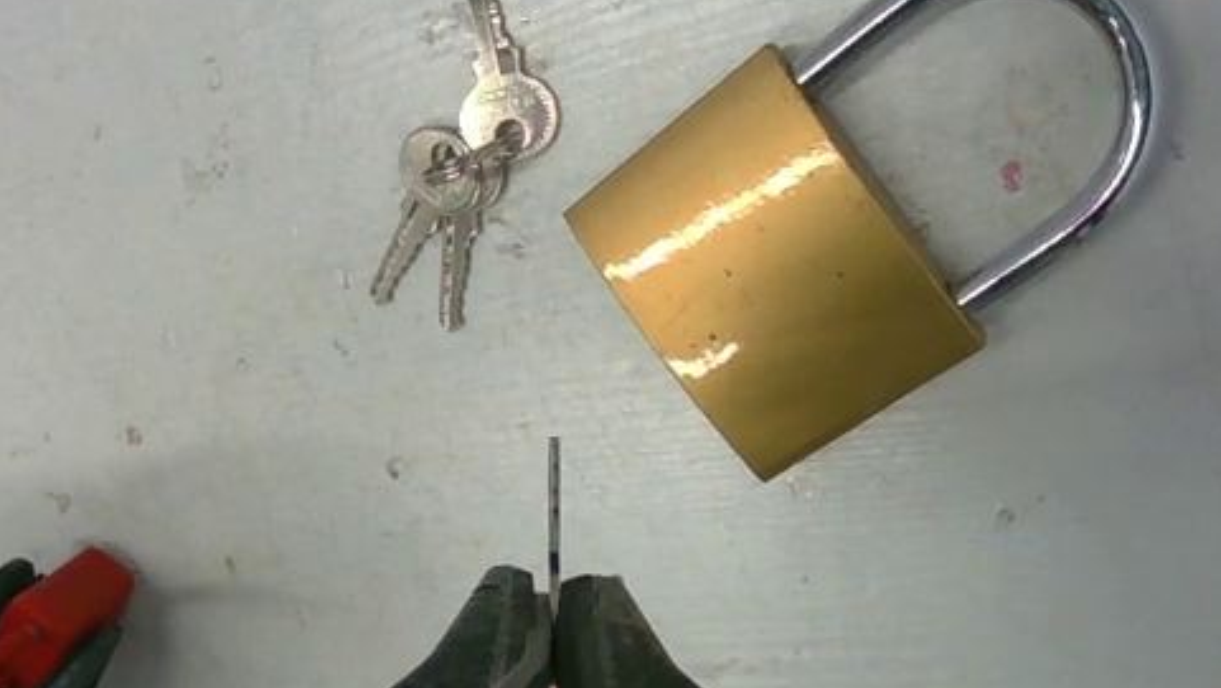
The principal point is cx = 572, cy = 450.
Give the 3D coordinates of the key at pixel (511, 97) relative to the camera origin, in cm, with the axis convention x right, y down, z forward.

(-1.2, -7.1, 22.2)

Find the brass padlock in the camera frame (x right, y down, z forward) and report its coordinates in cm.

(4.2, -2.4, 20.2)

